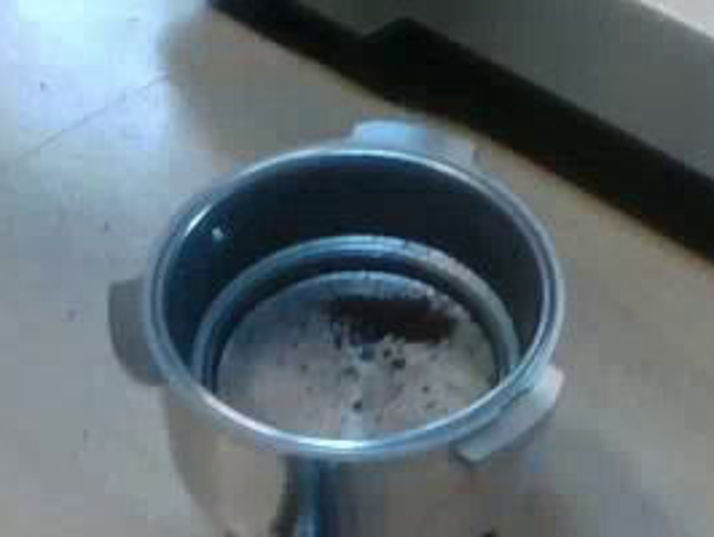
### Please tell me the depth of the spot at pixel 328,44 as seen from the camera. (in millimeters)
Somewhere near 397 millimeters.

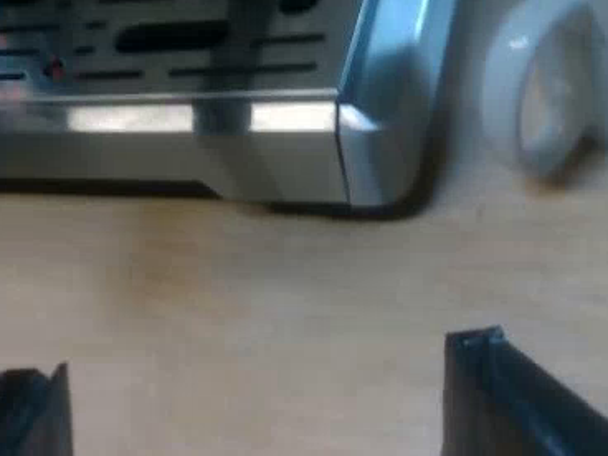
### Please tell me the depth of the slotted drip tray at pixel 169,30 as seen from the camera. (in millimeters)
Somewhere near 444 millimeters.

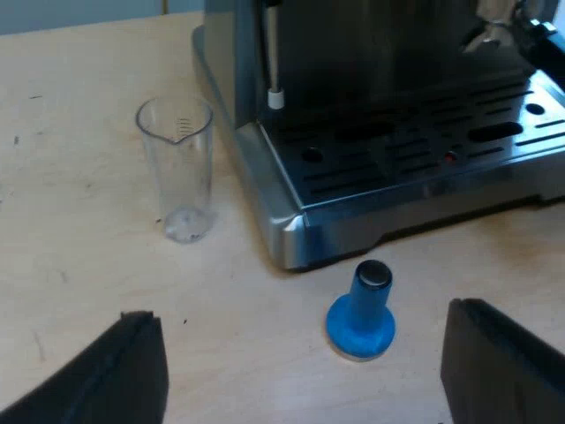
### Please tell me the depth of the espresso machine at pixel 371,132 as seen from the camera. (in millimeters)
Somewhere near 472 millimeters.

